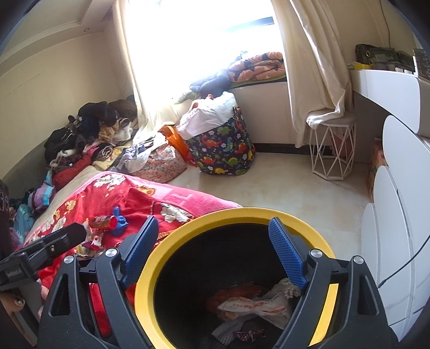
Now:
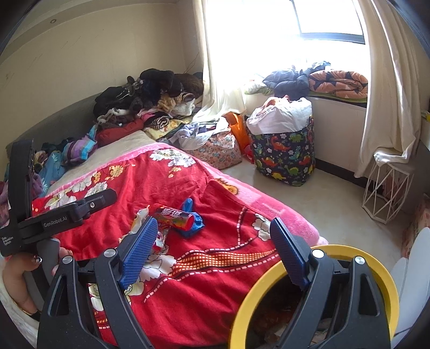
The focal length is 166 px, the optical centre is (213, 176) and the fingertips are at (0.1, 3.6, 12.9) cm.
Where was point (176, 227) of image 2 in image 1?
[107, 229]
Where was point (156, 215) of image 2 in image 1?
[93, 224]
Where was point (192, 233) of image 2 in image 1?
[120, 231]
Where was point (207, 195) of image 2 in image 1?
[128, 200]
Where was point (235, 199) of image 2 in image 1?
[147, 197]
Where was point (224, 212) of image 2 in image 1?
[141, 209]
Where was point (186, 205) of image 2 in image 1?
[115, 212]
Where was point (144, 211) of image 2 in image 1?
[86, 225]
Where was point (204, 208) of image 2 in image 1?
[127, 211]
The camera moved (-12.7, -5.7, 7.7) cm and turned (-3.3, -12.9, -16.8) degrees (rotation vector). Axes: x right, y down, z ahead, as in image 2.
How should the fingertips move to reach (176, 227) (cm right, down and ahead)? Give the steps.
Match in image 1: (107, 229)
Lens distortion: significant, but it mostly cancels in the depth
With the camera's turn undone = (107, 229) rotated by (3.3, 12.9, 16.8) degrees = (146, 190)
Shift in y = 190 − 227 = -37 px
Pixels from centre = 190 − 176 = 14 px
Depth = (focal length × move down − pixels from centre × move ahead) / shift = (166 × (-5.7) − 14 × 7.7) / (-37) = (-946.2 − 107.8) / (-37) = -1054 / (-37) = 28.5 cm
Right of the camera ≈ -6.8 cm
Down from the camera ≈ 9.3 cm
Offset = (right, down, depth) − fingertips = (-6.8, 9.3, 28.5) − (0.1, 3.6, 12.9) = (-6.9, 5.7, 15.6) cm
Between the fingers? no
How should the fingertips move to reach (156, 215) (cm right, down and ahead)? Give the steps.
Match in image 1: (93, 224)
Lens distortion: significant, but it mostly cancels in the depth
With the camera's turn undone = (93, 224) rotated by (3.3, 12.9, 16.8) degrees = (137, 182)
Shift in y = 182 − 215 = -33 px
Pixels from centre = 182 − 176 = 6 px
Depth = (focal length × move down − pixels from centre × move ahead) / shift = (166 × (-5.7) − 6 × 7.7) / (-33) = (-946.2 − 46.2) / (-33) = -992.4 / (-33) = 30.1 cm
Right of the camera ≈ -11.1 cm
Down from the camera ≈ 7.5 cm
Offset = (right, down, depth) − fingertips = (-11.1, 7.5, 30.1) − (0.1, 3.6, 12.9) = (-11.2, 3.9, 17.2) cm
Between the fingers? no
